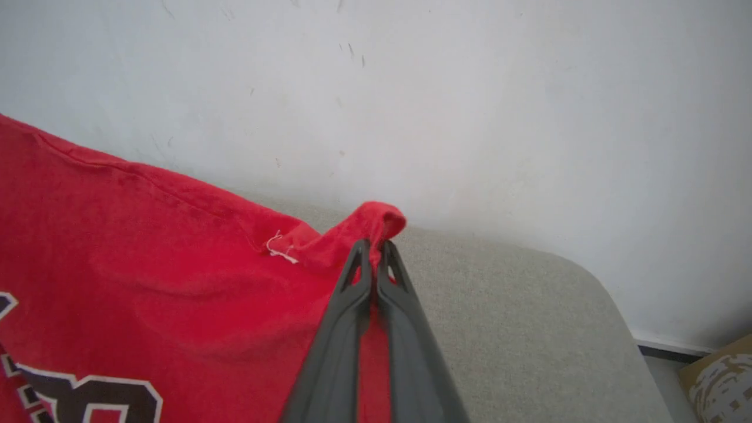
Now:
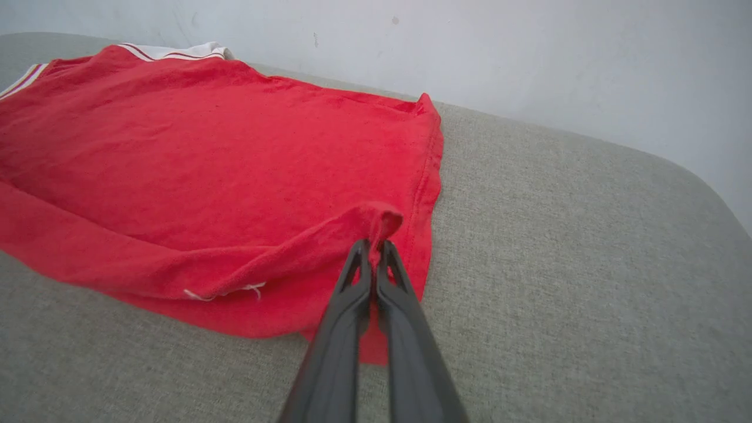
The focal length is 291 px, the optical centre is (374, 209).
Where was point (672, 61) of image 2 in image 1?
[563, 184]
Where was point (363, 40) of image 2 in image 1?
[319, 165]
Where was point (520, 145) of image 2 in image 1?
[440, 271]
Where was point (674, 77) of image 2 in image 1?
[567, 195]
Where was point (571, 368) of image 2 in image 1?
out of view
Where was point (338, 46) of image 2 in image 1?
[298, 168]
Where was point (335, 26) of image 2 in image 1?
[294, 154]
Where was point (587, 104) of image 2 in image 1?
[504, 213]
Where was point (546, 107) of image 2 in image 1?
[473, 215]
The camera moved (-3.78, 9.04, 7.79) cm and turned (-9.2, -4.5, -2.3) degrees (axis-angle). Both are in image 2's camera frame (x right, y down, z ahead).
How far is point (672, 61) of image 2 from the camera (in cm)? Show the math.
Same point in image 1: (563, 184)
Lens distortion: too large to triangulate
Estimated depth ~ 35.3 cm
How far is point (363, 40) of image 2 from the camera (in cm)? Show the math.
Same point in image 1: (319, 165)
Lens distortion: small
Corrected for the turn = (319, 165) rotated by (9.2, 4.5, 2.3) degrees = (344, 115)
Parallax in y = 115 - 40 = 75 px
Pixels from centre = 115 - 209 = -94 px
Depth = (focal length * move down - pixels from centre * move ahead) / parallax = (291 * 9.04 - (-94) * 7.79) / 75 = (2630.64 - (-732.26)) / 75 = 3362.9 / 75 = 44.8 cm
